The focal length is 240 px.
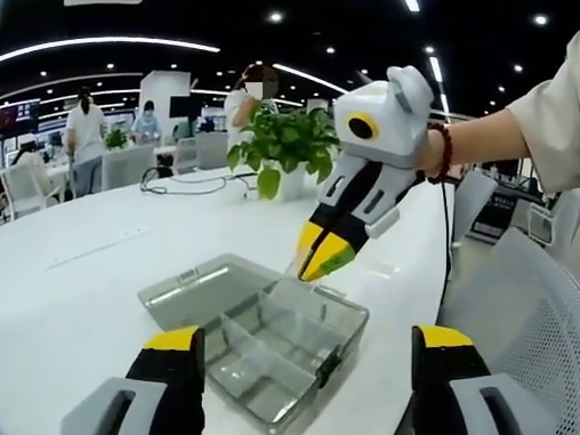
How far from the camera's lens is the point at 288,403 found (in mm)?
170

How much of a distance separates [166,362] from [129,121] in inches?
244.39

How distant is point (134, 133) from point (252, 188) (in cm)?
344.2

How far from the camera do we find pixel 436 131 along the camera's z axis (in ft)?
0.68

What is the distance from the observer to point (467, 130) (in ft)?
0.66

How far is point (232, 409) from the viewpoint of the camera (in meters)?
0.16

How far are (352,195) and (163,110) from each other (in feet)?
18.44

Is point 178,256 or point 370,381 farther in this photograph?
point 178,256

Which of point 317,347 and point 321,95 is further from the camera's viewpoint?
point 321,95

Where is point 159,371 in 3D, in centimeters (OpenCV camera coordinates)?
(-5.0, 5.7, 6.7)

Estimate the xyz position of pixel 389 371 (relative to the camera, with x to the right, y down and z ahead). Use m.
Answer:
(0.104, 0.164, 0.202)

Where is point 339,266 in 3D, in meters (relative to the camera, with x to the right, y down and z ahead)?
(0.041, 0.040, 0.193)

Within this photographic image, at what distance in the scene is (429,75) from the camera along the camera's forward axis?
12.310 ft

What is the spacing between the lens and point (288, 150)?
0.69 metres

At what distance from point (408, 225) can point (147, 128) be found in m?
3.94

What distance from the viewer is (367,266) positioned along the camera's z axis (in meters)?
0.41

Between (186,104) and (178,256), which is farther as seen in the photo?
(186,104)

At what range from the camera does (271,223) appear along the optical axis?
1.924ft

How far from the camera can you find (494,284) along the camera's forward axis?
0.20 m

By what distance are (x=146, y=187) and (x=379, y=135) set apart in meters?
0.94

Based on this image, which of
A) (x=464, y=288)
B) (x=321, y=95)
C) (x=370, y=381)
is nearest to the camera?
(x=370, y=381)

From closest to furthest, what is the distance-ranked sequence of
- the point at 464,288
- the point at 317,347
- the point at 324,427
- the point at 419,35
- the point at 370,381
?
1. the point at 324,427
2. the point at 370,381
3. the point at 317,347
4. the point at 464,288
5. the point at 419,35

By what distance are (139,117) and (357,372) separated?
4.17 metres
